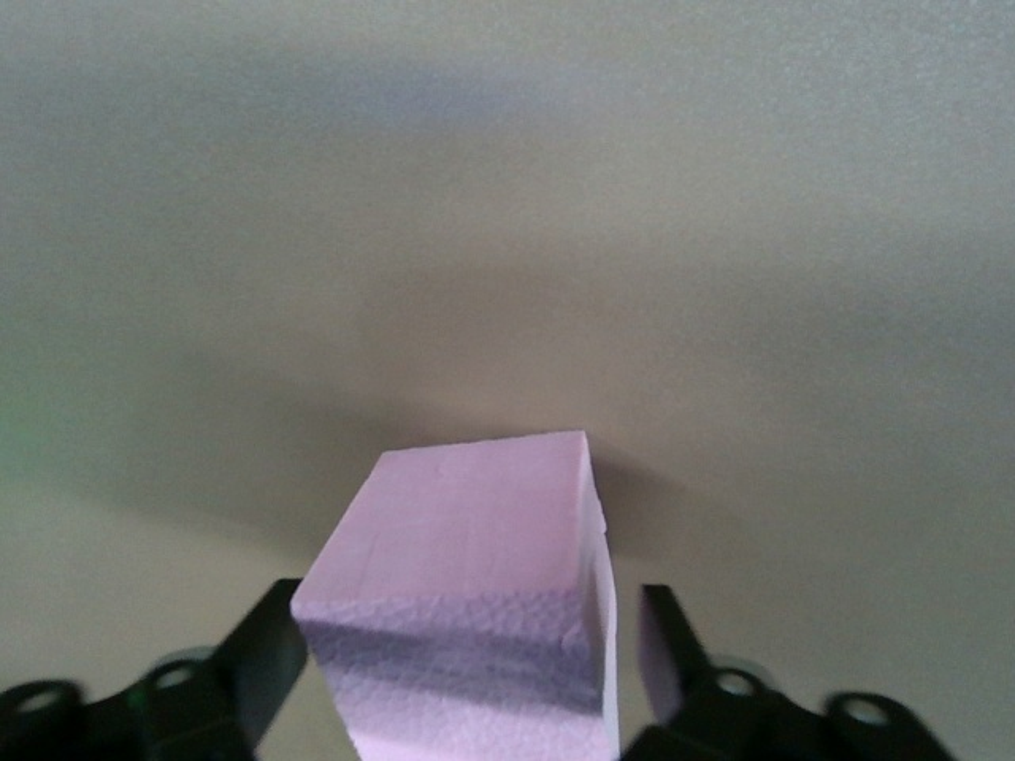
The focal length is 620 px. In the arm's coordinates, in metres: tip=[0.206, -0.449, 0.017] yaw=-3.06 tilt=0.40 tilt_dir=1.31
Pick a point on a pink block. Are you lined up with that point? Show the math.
Pink block: pixel (455, 603)
Going straight down, the gripper lands at: (474, 619)
Gap right in the image ≈ 0.005 m, ignoring height (the point only appears left of the landing spot because of the viewpoint)
Gap up in the image ≈ 0.043 m
Image right, in the arm's axes = (cos(yaw), sin(yaw)) = (cos(-3.06), sin(-3.06)) = (-0.997, -0.082)
Image up, in the arm's axes = (-sin(yaw), cos(yaw)) = (0.082, -0.997)
Move = gap right × image right + gap up × image up = 0.005 × (-0.997, -0.082) + 0.043 × (0.082, -0.997) = (-0.001, -0.043) m
Target = tip + move = (0.206, -0.449) + (-0.001, -0.043) = (0.205, -0.492) m
Length of the move = √((-0.001)² + (-0.043)²) = 0.043 m
Lined up (within 0.02 m)? 0.043 ≥ 0.02, so no
